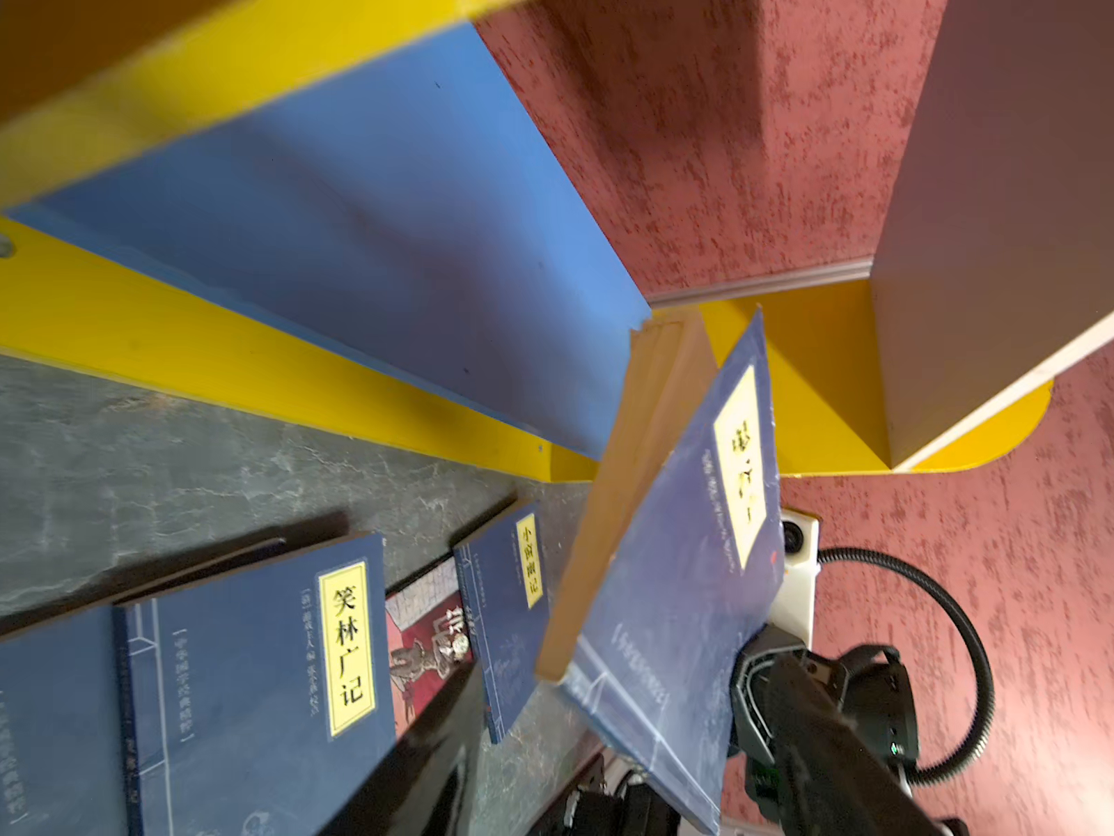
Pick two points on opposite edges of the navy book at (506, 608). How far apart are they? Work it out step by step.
True size ≈ 19.1 cm
Edges: (492, 517), (523, 707)
Size in pixels = √((523 - 492)² + (707 - 517)²) = 193 px
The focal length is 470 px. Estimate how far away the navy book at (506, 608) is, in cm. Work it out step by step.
Depth = focal length × true size / size in pixels = 470 × 19.1 / 193 = 46.5 cm
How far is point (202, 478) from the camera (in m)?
0.252
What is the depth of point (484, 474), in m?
0.489
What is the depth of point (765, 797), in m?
0.281
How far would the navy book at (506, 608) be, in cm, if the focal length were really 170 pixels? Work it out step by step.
Depth = focal length × true size / size in pixels = 170 × 19.1 / 193 = 16.8 cm
